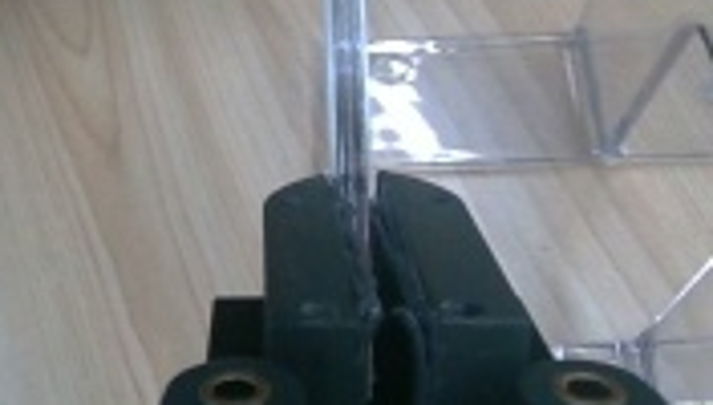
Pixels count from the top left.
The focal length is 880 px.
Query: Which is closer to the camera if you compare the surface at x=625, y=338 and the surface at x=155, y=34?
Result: The surface at x=625, y=338
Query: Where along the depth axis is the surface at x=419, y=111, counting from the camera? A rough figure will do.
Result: 27 cm
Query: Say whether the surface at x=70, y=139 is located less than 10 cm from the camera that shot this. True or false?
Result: False
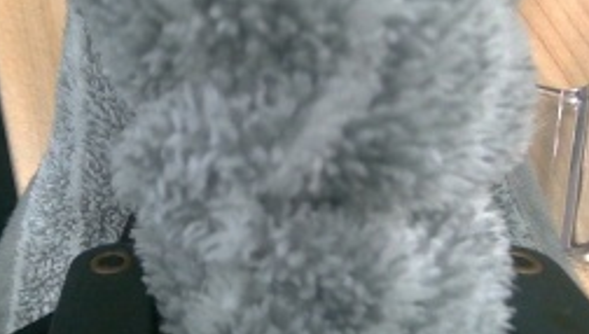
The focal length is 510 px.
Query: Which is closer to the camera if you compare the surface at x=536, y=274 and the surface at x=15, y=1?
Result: The surface at x=536, y=274
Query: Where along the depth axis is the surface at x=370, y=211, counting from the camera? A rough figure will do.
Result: 6 cm
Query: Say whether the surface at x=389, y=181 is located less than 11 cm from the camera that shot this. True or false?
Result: True
